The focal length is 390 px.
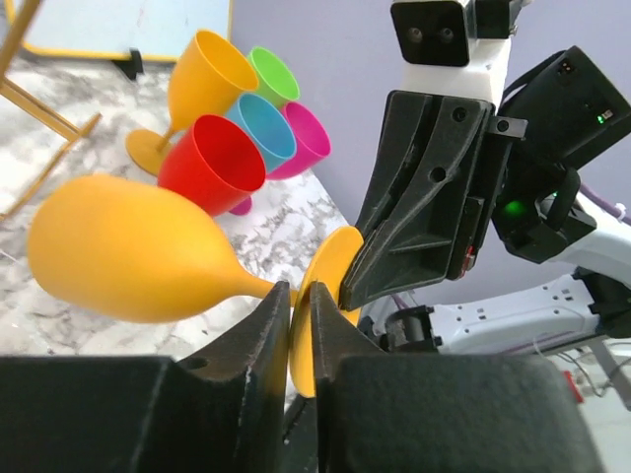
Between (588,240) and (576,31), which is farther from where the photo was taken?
(576,31)

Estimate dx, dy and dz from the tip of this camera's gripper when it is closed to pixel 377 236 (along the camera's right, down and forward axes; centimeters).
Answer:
(3.5, -2.1, 3.9)

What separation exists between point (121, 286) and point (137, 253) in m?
0.018

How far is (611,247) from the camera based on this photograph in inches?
13.79

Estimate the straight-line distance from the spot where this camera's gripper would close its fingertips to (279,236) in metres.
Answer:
0.481

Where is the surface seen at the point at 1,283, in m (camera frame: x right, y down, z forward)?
(-0.263, 0.035, 0.316)

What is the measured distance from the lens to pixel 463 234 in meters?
0.221

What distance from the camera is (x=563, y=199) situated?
287mm

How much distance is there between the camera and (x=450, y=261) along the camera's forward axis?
0.742 feet

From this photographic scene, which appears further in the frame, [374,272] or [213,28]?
[213,28]

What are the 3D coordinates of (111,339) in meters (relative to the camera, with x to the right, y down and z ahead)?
(-0.195, 0.092, 0.361)

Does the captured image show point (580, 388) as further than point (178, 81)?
Yes

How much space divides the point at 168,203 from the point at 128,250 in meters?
0.031

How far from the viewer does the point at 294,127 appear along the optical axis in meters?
0.522

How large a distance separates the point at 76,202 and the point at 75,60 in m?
0.394

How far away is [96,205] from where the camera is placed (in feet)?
0.647

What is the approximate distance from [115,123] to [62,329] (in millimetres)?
274

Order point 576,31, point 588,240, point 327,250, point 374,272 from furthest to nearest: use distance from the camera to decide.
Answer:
point 576,31
point 588,240
point 374,272
point 327,250

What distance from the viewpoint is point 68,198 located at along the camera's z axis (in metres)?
0.201

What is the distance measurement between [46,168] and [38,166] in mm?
13

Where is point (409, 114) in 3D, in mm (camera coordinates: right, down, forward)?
(50, -69, 211)

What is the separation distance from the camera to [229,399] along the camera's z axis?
0.047m

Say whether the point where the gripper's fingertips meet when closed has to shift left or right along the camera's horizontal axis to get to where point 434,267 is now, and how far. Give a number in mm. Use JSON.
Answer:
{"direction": "right", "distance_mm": 74}

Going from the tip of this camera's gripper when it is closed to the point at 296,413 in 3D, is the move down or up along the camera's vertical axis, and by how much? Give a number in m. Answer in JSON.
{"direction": "down", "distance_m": 0.199}

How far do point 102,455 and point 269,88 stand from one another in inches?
19.26

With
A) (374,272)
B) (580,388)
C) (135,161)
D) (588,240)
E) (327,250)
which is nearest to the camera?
(327,250)

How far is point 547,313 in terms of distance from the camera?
0.475 m
